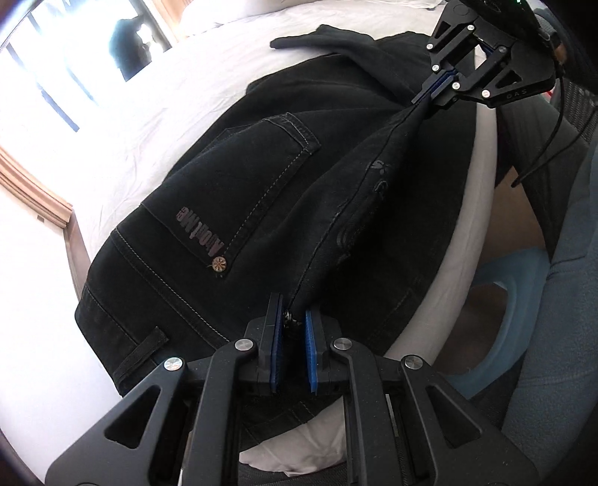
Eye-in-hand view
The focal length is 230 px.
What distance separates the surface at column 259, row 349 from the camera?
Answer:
7.9 cm
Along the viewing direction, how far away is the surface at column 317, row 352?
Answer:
7.5 cm
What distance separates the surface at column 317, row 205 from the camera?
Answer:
14.0 cm
